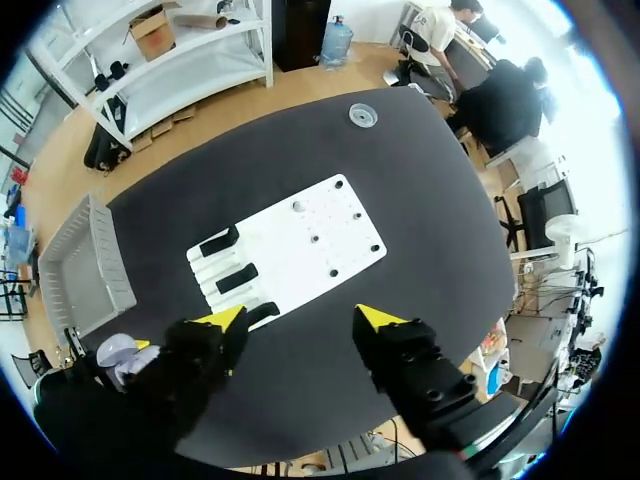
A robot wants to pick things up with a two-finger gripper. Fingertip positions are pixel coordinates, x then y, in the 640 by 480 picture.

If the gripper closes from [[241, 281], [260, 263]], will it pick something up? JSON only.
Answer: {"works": false, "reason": "slips"}

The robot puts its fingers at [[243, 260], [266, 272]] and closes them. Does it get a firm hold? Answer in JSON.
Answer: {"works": true}

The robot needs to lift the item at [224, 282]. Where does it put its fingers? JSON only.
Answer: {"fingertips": [[233, 266], [246, 291]]}

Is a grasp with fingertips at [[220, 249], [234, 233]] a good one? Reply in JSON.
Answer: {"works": false, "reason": "too_narrow"}

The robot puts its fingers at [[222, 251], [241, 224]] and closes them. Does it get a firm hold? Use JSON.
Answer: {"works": false, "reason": "slips"}

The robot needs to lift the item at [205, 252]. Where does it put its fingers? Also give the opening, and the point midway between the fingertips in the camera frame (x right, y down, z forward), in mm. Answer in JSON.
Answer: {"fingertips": [[217, 231], [228, 255]], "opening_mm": 42, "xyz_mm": [-130, 16, 309]}

